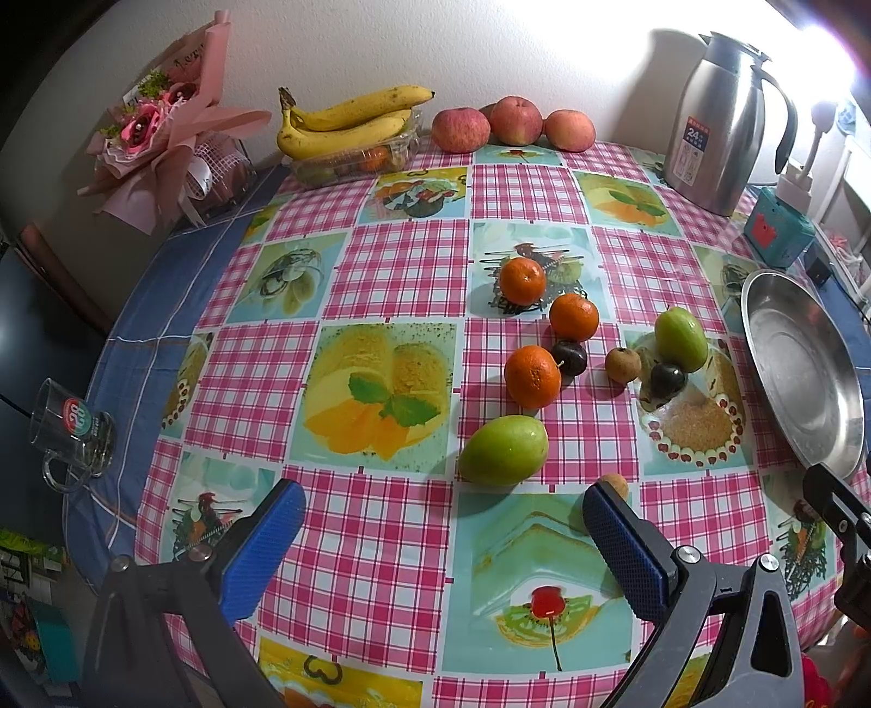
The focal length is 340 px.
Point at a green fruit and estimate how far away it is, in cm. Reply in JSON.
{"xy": [506, 451], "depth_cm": 17.1}
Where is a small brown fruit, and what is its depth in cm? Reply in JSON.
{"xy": [621, 362], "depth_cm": 19.9}
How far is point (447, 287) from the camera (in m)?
0.267
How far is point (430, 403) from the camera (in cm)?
22.4
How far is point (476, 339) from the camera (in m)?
0.243
